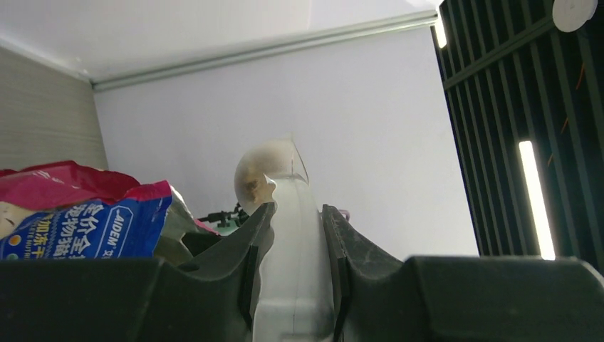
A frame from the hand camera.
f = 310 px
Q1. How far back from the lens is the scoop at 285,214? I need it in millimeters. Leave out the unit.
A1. 137

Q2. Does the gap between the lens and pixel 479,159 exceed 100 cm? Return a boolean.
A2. True

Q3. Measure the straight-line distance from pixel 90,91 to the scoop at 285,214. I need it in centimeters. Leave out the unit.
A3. 85.4

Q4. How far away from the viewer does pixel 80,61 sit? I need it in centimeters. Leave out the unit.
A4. 69.9

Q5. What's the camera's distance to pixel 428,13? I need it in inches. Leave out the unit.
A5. 34.2

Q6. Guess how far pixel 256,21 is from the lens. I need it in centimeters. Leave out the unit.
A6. 70.7

